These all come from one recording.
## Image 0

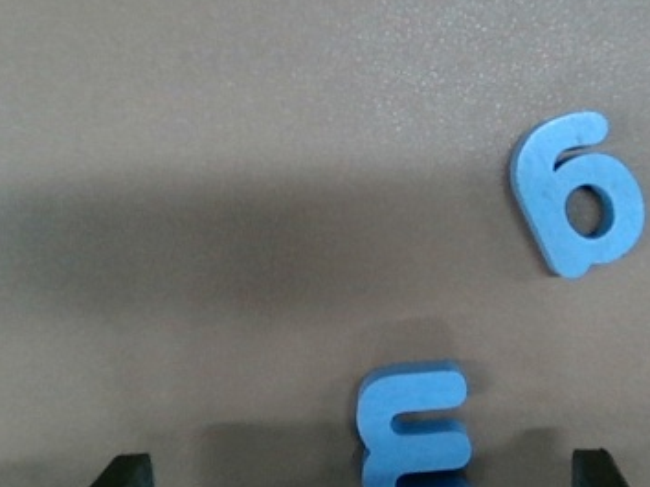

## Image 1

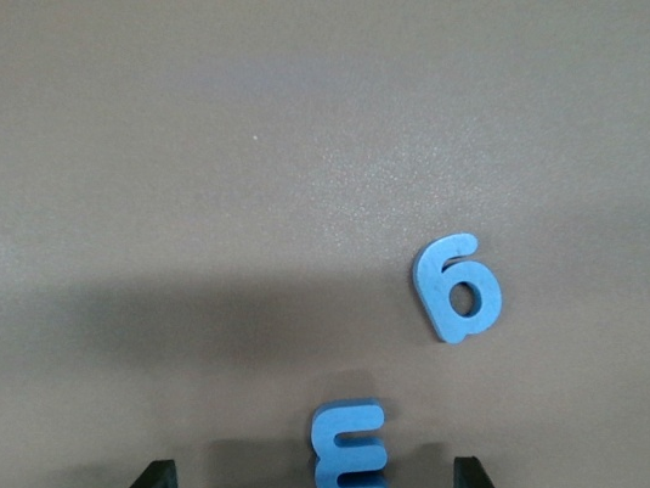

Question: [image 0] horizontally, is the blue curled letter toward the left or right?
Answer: right

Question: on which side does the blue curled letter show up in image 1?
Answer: right

